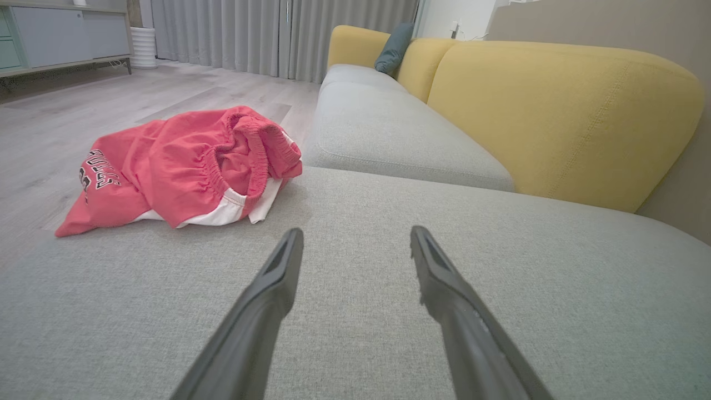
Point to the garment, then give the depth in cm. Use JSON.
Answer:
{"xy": [178, 166], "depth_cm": 27.6}

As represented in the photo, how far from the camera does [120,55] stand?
222.2 cm

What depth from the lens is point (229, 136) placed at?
1.044 ft

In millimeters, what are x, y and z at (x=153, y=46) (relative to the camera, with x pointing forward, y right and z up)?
(2644, -2041, 1678)

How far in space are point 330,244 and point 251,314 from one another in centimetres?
21.8

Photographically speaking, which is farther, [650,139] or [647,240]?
[650,139]

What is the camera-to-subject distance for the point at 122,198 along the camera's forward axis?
0.873 feet

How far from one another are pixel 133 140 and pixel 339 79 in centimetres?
153.3

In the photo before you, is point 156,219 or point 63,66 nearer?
point 156,219

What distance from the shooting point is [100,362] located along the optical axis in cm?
16.7

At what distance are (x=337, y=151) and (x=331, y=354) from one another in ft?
1.686

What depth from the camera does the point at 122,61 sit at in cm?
242.0

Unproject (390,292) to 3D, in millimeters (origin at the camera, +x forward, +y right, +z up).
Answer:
(245, 32, -73)

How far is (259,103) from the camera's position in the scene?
2.199 metres

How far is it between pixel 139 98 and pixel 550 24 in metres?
2.440

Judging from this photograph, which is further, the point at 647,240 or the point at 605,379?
the point at 647,240

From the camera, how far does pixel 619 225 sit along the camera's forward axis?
457 mm

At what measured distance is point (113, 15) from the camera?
2.054 meters
